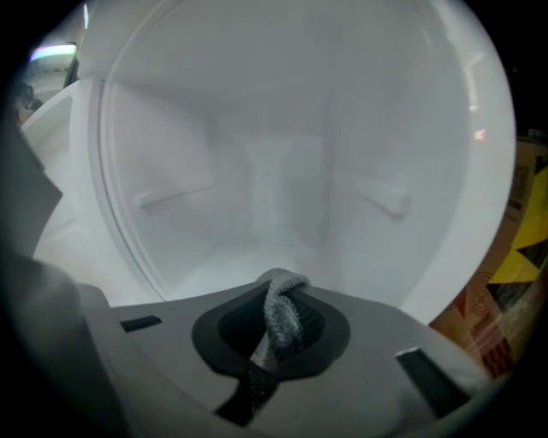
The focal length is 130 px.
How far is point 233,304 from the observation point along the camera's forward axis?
0.203ft

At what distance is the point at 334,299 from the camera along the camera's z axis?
6.4 cm

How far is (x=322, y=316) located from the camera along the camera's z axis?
5.5 cm

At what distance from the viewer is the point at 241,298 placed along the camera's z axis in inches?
2.75

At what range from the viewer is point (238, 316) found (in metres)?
0.061

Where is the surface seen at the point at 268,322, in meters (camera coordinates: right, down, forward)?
(-0.005, 0.076, 0.077)

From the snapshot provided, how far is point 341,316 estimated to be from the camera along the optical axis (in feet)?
0.164

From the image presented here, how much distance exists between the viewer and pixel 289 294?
79mm

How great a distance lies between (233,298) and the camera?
0.225 feet

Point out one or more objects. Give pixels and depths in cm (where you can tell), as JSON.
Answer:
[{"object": "white inner walls", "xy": [282, 170]}, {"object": "grey cloth", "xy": [282, 318], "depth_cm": 7.7}]
